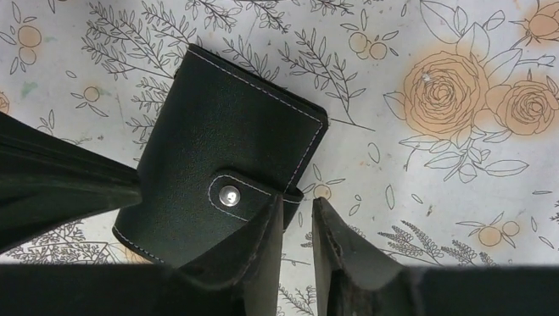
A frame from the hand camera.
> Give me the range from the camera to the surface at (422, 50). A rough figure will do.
Approximately 17 cm.
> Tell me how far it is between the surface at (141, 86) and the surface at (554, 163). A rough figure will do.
Approximately 21 cm.
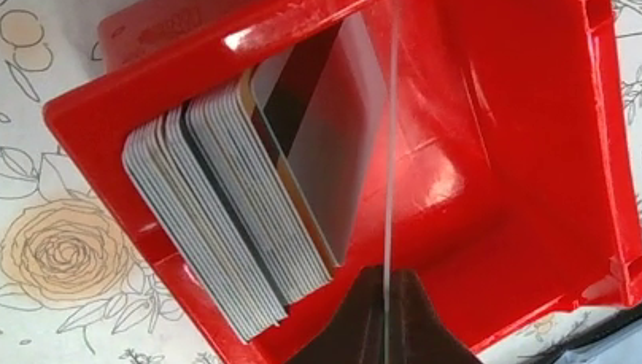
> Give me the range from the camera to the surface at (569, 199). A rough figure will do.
Approximately 21 cm.
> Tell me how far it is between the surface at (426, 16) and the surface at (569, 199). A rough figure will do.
Approximately 7 cm.
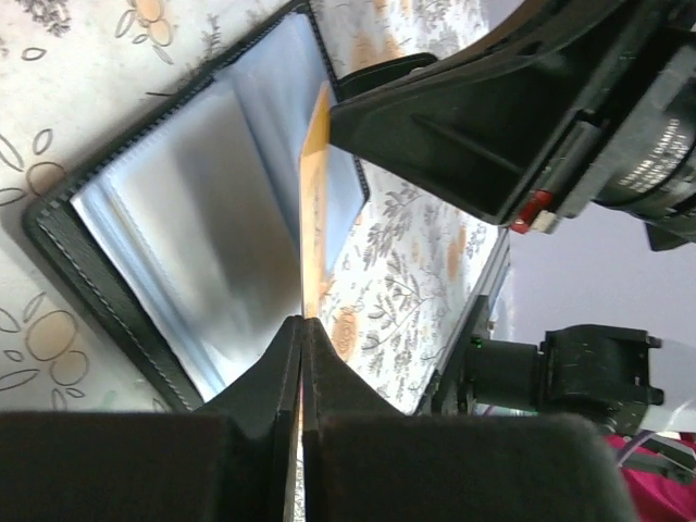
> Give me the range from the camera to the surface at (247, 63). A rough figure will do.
Approximately 16 cm.
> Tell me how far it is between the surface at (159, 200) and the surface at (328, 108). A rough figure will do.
Approximately 10 cm.
